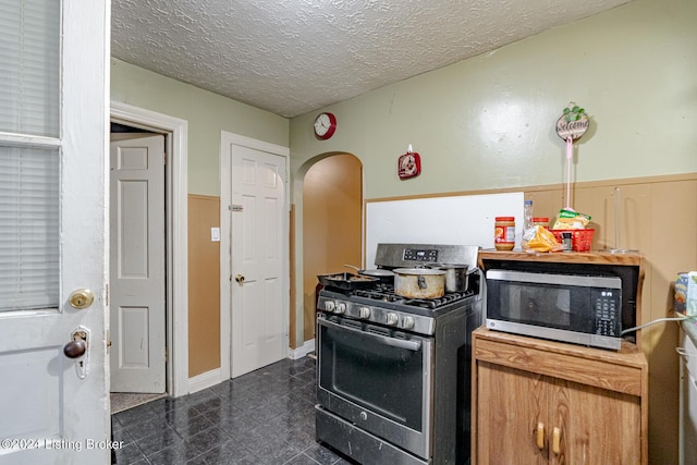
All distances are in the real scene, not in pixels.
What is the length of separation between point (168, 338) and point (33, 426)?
1654 millimetres

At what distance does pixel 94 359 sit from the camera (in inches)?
41.9

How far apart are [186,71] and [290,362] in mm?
2653

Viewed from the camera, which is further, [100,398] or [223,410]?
[223,410]

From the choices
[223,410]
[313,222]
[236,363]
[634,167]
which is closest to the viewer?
[634,167]

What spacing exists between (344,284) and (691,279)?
1.50 meters

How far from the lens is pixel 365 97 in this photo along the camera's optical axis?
8.99ft

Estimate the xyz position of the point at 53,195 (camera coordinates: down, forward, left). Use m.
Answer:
(-0.12, 1.04, 0.92)

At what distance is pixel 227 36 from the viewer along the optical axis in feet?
6.41

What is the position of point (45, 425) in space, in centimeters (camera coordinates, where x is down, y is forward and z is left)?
(59, 102, 93)

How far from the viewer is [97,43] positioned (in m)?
1.06

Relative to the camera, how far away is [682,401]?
56.7 inches

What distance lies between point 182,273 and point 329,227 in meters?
1.66

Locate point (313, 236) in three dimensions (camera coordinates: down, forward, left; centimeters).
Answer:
(5, 359, 38)

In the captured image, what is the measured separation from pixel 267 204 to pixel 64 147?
214 centimetres

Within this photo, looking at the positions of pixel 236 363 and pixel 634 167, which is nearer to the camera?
pixel 634 167

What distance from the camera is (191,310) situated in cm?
263

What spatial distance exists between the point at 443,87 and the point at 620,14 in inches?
37.2

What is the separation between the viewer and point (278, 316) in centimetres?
328

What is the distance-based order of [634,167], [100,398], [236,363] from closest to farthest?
[100,398] → [634,167] → [236,363]

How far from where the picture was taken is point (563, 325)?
141 centimetres

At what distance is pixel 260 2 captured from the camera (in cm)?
167

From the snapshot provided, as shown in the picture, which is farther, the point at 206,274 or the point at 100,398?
the point at 206,274
